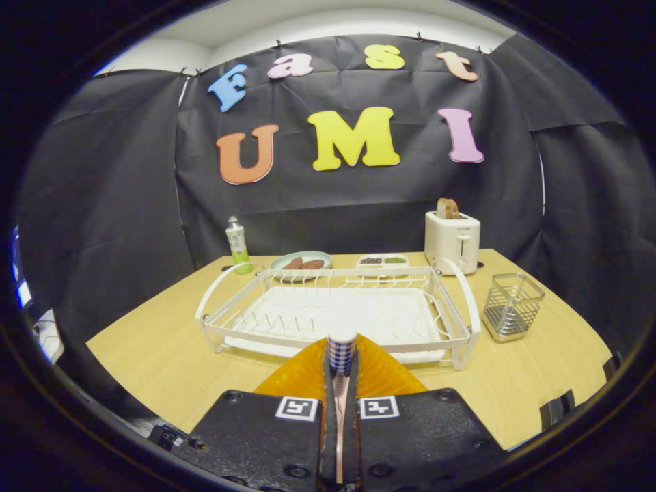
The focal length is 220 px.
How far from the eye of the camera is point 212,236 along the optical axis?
990 millimetres

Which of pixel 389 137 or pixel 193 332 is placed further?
pixel 389 137

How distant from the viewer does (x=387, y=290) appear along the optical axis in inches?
18.95

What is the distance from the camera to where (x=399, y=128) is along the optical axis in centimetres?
74.8

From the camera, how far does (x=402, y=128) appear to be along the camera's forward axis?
2.442 feet

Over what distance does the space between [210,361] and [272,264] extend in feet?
1.61

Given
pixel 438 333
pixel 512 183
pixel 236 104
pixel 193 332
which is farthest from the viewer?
pixel 236 104

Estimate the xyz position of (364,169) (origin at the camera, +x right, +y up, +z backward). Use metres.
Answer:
(0.142, 0.350, -0.823)

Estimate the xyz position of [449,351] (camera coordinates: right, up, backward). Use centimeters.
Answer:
(18.5, -18.7, -26.3)

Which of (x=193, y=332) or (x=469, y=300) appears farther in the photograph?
(x=193, y=332)

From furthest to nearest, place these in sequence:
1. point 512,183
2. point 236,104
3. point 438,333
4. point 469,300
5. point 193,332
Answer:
point 236,104 → point 512,183 → point 193,332 → point 438,333 → point 469,300

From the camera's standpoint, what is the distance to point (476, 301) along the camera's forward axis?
0.39 metres

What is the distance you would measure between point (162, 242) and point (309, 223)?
0.72 m

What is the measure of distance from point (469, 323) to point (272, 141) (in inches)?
39.01

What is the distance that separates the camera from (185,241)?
960mm

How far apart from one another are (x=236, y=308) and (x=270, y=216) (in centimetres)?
56.2

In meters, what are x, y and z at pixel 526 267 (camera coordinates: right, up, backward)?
(0.959, -0.112, -0.732)

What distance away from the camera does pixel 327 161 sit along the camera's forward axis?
837 millimetres

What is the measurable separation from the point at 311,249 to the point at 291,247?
0.09 m

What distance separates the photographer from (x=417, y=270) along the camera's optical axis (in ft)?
1.51

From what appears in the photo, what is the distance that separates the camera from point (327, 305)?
45.8 cm

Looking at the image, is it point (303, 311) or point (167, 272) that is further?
point (167, 272)

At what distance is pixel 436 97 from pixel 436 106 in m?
0.07
